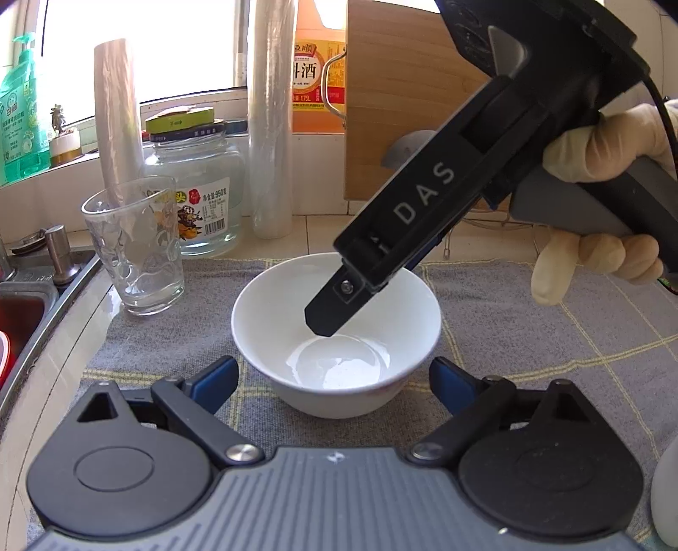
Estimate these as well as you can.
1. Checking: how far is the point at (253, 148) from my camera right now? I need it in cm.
The depth is 29.3 centimeters.
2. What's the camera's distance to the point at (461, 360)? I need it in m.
Roughly 0.205 meters from the viewpoint.
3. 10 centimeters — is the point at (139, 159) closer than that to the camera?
No
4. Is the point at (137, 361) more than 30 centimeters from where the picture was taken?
No
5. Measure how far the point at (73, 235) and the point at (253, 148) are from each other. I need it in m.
They're about 0.317 meters apart.
